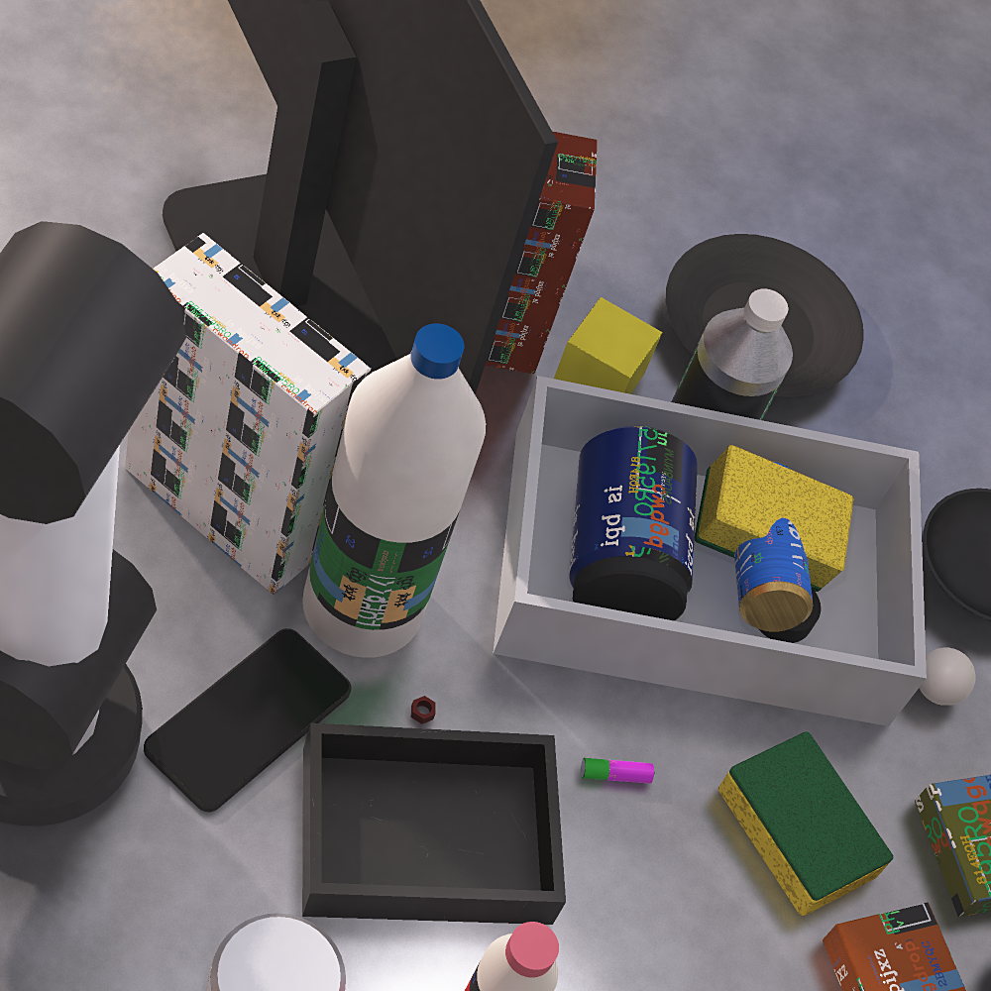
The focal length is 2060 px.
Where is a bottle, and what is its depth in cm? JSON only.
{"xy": [393, 497], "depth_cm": 129.5}
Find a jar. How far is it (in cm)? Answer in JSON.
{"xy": [634, 522], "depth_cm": 146.3}
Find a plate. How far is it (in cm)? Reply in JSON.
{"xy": [786, 271], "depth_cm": 173.6}
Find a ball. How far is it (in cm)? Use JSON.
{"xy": [947, 677], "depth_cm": 150.8}
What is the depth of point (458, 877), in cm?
138.1
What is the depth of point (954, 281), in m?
1.79
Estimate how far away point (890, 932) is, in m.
1.39
